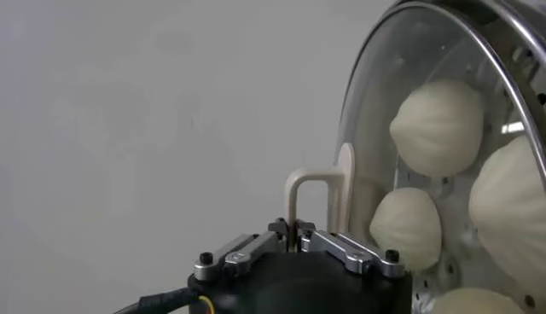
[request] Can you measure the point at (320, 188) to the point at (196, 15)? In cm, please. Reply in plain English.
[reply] The distance is about 43.8 centimeters.
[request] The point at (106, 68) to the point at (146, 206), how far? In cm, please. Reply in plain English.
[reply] Roughly 28.6 centimeters in a straight line.
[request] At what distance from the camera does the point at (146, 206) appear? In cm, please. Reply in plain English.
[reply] I'd say 51.9 centimeters.
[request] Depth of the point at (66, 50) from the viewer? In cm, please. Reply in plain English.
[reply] Approximately 55.0 centimeters.
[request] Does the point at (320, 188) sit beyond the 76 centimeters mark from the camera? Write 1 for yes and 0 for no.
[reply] 0
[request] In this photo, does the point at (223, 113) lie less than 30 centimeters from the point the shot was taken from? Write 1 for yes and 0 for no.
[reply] 0
